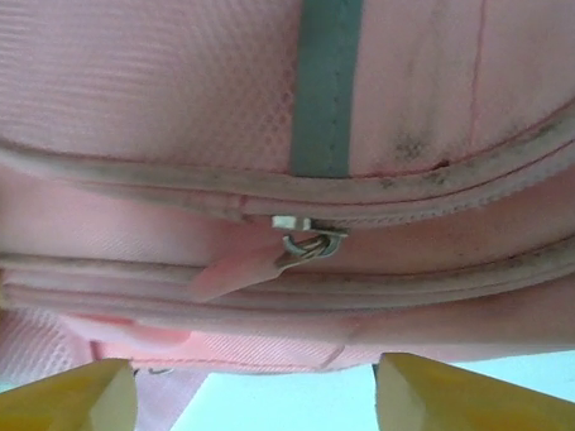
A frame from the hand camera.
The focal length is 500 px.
The distance separating the surface at (x=167, y=61) and the surface at (x=482, y=114) is roughly 6 centimetres.
Out of the surface at (x=18, y=156) and the surface at (x=245, y=377), the one further from the camera is the surface at (x=245, y=377).
Relative to the camera, the surface at (x=482, y=114) sits at a depth of 10 centimetres.
Of the surface at (x=245, y=301) and the surface at (x=100, y=67), the one in front from the camera's view is the surface at (x=100, y=67).
